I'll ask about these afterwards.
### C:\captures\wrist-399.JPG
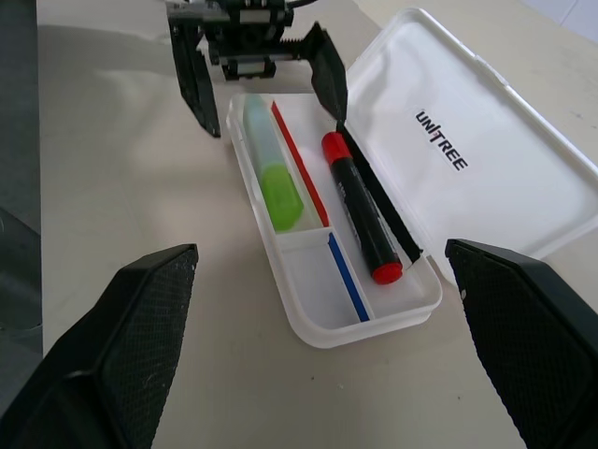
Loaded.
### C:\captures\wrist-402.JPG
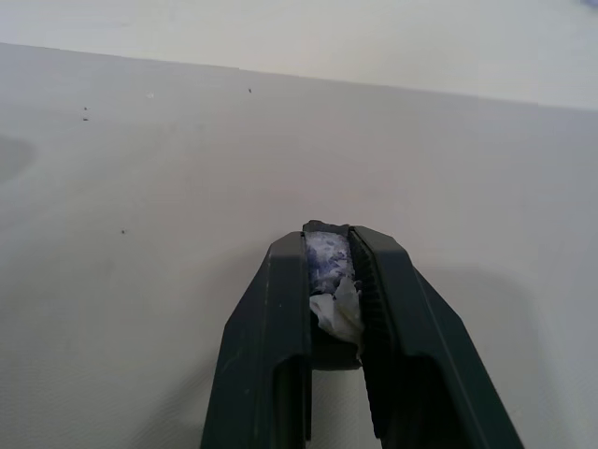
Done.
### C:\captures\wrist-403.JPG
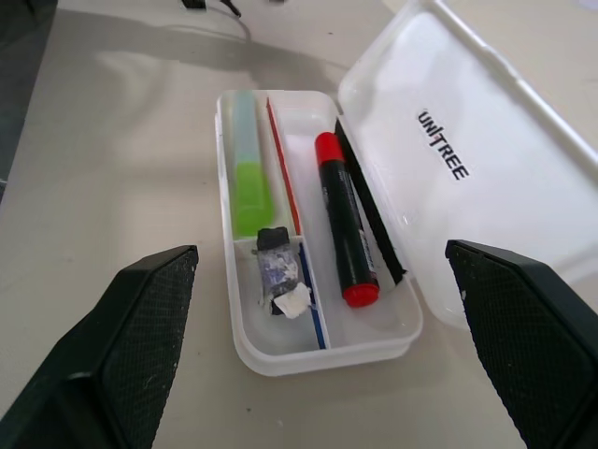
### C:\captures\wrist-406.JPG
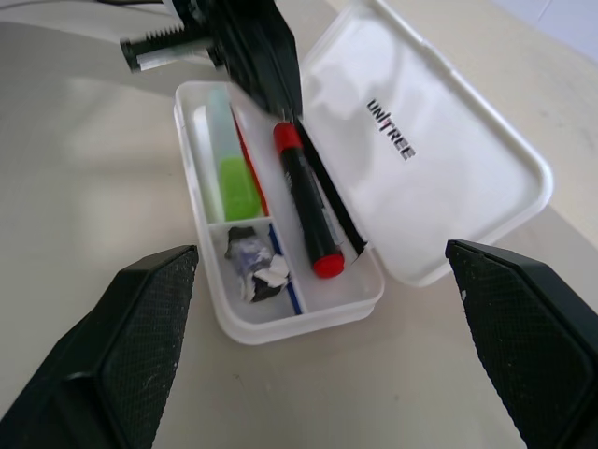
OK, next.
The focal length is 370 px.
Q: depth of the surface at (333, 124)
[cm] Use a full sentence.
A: The surface at (333, 124) appears at a camera distance of 24 cm.
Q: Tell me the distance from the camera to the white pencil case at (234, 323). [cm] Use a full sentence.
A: As far as I can tell, the white pencil case at (234, 323) is 16 cm from the camera.
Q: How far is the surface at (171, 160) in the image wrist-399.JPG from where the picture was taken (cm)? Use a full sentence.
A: The depth of the surface at (171, 160) in the image wrist-399.JPG is 24 cm.
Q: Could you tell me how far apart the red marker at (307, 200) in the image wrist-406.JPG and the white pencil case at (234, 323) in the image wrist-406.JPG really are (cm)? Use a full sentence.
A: The Euclidean distance from the red marker at (307, 200) in the image wrist-406.JPG to the white pencil case at (234, 323) in the image wrist-406.JPG measures 8 cm.
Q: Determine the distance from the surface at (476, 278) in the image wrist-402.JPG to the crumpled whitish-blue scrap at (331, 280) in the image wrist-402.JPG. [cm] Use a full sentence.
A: A straight line from the surface at (476, 278) in the image wrist-402.JPG to the crumpled whitish-blue scrap at (331, 280) in the image wrist-402.JPG would be 6 cm long.
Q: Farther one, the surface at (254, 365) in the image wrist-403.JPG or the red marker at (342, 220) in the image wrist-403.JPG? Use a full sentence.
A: Of the two, the surface at (254, 365) in the image wrist-403.JPG and the red marker at (342, 220) in the image wrist-403.JPG, the farther is the red marker at (342, 220) in the image wrist-403.JPG.
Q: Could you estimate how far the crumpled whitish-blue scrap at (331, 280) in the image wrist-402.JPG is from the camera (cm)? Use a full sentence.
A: The distance between the camera and the crumpled whitish-blue scrap at (331, 280) in the image wrist-402.JPG comes out to 8 cm.
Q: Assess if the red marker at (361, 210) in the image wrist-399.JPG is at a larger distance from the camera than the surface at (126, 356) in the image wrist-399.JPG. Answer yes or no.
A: Yes
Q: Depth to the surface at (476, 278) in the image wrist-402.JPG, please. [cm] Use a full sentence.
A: The range from the camera to the surface at (476, 278) in the image wrist-402.JPG is 12 cm.
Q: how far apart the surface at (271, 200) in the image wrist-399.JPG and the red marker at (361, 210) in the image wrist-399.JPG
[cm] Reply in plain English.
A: Straight-line distance, the surface at (271, 200) in the image wrist-399.JPG to the red marker at (361, 210) in the image wrist-399.JPG: 5 cm.
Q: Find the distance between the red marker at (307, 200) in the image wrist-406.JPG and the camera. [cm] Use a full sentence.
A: The range from the camera to the red marker at (307, 200) in the image wrist-406.JPG is 21 cm.
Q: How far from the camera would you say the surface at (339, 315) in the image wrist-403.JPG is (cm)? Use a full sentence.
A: The surface at (339, 315) in the image wrist-403.JPG is at a depth of 18 cm.
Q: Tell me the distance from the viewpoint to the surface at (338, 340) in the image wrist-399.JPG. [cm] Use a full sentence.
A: The distance between the lens and the surface at (338, 340) in the image wrist-399.JPG is 18 cm.
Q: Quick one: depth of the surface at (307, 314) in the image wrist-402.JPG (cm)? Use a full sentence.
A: Measured from the camera, the surface at (307, 314) in the image wrist-402.JPG is 6 cm away.
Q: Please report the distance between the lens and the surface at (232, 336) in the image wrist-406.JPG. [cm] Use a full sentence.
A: The image puts the surface at (232, 336) in the image wrist-406.JPG at a depth of 16 cm.
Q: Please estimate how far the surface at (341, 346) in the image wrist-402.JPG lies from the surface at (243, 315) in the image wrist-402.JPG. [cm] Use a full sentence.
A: Measured in 3D, the distance from the surface at (341, 346) in the image wrist-402.JPG to the surface at (243, 315) in the image wrist-402.JPG is 2 cm.
